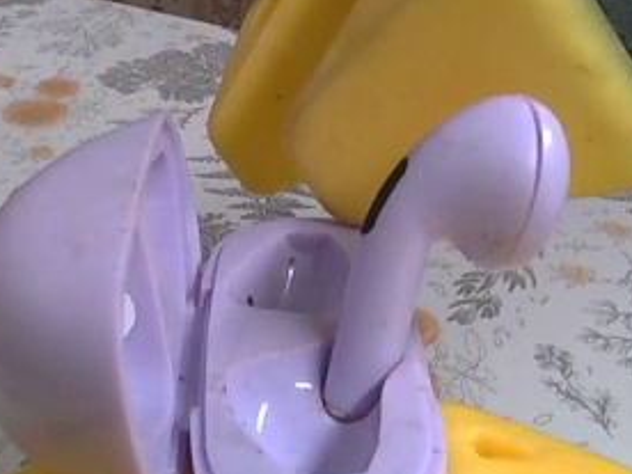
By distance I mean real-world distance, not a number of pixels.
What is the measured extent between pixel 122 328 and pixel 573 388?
0.35 m

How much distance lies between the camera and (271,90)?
142 millimetres

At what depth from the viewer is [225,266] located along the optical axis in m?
0.09

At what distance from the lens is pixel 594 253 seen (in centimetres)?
48.0

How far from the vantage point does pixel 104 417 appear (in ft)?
0.22

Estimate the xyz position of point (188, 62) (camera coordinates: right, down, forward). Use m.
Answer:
(-0.094, -0.129, 0.647)

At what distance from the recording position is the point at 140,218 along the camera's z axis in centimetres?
7.4

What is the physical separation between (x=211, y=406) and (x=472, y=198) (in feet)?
0.09

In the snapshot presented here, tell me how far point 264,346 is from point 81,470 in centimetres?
2.0

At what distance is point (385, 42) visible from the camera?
8.9 cm

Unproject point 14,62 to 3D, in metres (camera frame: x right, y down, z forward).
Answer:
(-0.213, -0.123, 0.618)

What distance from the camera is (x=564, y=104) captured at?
86mm

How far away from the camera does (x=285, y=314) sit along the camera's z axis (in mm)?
88

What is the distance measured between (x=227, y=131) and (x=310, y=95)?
4.4 centimetres

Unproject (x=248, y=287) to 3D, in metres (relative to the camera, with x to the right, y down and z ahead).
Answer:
(-0.007, 0.005, 0.089)

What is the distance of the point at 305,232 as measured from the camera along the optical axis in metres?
0.09
